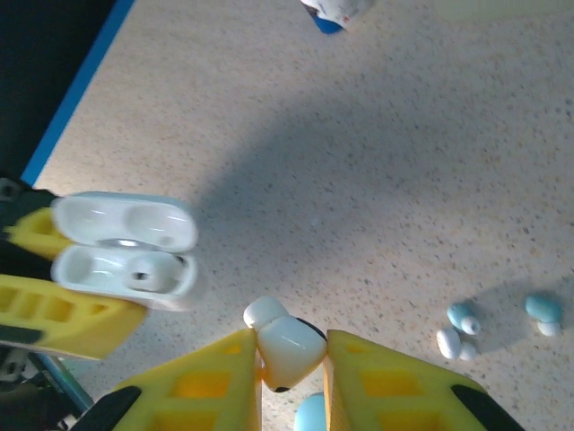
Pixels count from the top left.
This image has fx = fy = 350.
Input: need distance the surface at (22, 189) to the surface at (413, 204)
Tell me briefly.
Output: approx 271 millimetres
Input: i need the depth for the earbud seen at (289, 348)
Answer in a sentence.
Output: It's roughly 82 millimetres from the lens.
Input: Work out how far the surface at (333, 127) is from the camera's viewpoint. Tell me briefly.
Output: Somewhere near 346 millimetres.
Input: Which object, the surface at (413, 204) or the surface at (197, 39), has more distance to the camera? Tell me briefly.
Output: The surface at (197, 39), I'd say.
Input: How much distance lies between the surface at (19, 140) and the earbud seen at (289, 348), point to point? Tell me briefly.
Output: Best guess: 673 millimetres.
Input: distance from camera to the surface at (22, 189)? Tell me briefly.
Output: Around 189 millimetres.
